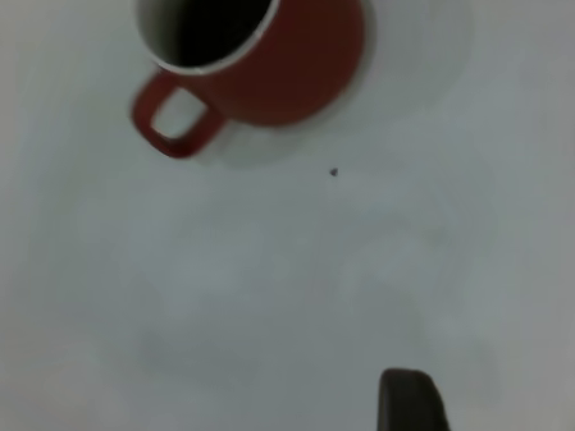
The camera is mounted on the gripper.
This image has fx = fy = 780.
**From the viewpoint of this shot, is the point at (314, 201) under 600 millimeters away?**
Yes

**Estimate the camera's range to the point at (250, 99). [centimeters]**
37.2 centimeters

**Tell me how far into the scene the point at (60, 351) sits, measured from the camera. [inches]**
18.2 inches

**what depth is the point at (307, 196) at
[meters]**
0.410 meters

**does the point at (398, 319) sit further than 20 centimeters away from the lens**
Yes

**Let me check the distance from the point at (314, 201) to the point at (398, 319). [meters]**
0.076 meters

